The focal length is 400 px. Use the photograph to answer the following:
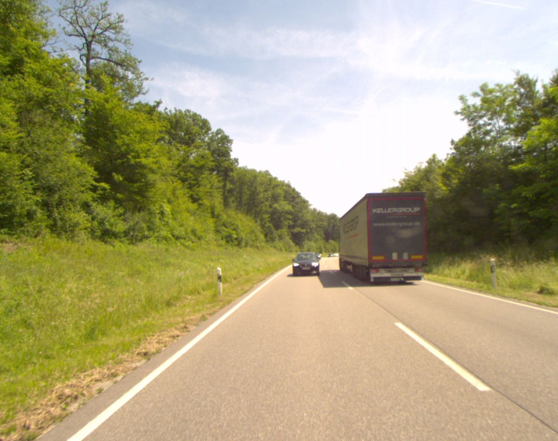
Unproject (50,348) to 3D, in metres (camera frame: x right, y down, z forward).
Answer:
(-4.12, 2.34, 7.37)

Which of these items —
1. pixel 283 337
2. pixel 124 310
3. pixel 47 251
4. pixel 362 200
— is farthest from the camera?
pixel 362 200

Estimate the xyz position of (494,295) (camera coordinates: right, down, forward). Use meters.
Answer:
(7.10, 2.45, 12.60)

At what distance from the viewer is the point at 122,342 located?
7.79 metres

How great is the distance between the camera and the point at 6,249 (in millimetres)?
14614

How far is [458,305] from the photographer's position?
11.0 m

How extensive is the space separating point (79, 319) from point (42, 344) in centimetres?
228

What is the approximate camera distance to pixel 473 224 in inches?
1232

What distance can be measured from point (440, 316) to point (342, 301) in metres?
3.80

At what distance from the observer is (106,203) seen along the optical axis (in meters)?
23.0

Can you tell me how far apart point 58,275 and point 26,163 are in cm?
711

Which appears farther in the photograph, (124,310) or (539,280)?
(539,280)

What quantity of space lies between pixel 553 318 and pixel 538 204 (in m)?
18.4

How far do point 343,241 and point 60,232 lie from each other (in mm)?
17373

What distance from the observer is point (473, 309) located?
10155mm

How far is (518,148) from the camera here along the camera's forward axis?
1011 inches

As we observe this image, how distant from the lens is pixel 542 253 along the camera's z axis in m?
19.7

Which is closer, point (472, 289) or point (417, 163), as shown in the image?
point (472, 289)

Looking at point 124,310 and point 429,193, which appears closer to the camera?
point 124,310

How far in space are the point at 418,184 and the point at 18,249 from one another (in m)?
39.4

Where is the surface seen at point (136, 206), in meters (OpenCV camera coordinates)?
(-9.50, -0.81, 27.97)

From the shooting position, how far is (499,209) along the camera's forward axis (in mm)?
24781

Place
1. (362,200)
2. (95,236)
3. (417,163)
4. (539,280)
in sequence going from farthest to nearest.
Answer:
1. (417,163)
2. (95,236)
3. (362,200)
4. (539,280)
